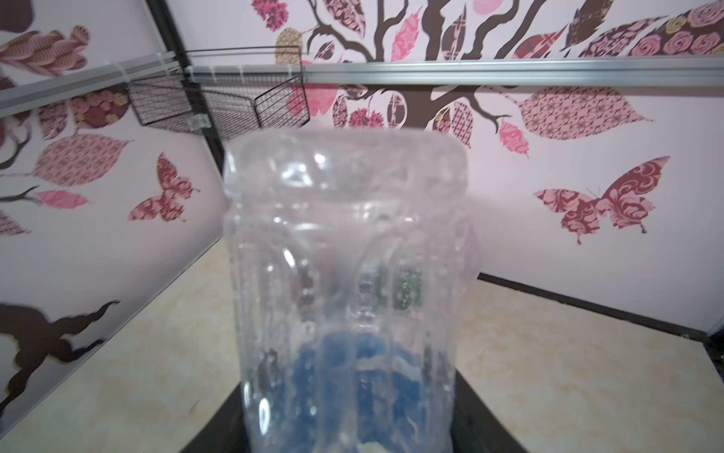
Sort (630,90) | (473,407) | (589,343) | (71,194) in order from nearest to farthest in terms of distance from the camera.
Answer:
(473,407) < (630,90) < (589,343) < (71,194)

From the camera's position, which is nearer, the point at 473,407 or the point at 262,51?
the point at 473,407

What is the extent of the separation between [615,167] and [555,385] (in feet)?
1.174

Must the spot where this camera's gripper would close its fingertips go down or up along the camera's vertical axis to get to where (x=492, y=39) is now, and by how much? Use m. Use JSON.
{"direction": "up", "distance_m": 0.301}

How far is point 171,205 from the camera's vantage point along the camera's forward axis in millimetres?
697

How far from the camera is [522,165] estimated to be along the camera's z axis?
0.477 metres

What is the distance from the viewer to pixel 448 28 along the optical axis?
399 mm

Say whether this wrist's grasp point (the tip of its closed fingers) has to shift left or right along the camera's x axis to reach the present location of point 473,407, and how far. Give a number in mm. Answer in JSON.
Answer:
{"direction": "right", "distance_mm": 32}

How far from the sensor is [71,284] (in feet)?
1.773

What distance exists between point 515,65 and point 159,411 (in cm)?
79.2

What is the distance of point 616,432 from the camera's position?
1.245 ft

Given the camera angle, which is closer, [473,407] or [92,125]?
[473,407]

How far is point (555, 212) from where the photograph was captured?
500mm

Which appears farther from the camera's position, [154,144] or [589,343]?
[154,144]

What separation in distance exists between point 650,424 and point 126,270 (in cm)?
105.3

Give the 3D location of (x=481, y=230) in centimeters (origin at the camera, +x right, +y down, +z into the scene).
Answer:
(30.0, 3.1, 58.2)

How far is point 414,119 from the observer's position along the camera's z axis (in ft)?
1.665

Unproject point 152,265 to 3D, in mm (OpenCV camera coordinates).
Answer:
(-534, 125, 679)

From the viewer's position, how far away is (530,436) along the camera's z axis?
38.4 cm

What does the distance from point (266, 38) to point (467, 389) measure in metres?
0.634

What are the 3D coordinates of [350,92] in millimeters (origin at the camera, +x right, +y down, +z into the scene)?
(-3, -240, 528)

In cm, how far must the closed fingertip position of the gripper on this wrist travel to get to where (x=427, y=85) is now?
47.9

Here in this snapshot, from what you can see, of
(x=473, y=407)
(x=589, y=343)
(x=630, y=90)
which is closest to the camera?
(x=473, y=407)

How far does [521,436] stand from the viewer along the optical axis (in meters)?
0.384

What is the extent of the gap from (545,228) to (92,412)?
0.928 meters

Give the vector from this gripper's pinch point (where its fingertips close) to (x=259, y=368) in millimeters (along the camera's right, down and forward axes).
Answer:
(-26, -9, -20)

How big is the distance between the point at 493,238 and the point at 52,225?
919mm
